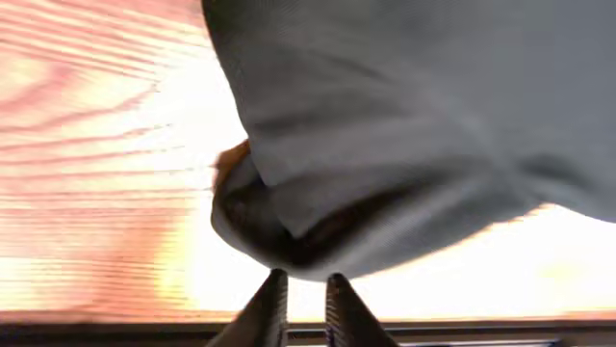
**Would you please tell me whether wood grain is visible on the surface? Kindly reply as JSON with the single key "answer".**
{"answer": "yes"}

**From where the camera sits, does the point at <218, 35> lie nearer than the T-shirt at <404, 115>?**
yes

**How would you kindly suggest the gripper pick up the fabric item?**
Pinch a raised fold of the fabric gently and lift it slowly so that it doesn't slip or snag.

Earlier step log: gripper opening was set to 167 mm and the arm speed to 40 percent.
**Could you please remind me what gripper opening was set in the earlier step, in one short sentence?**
The gripper opening was set to 167 mm.

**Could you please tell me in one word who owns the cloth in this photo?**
Unknown

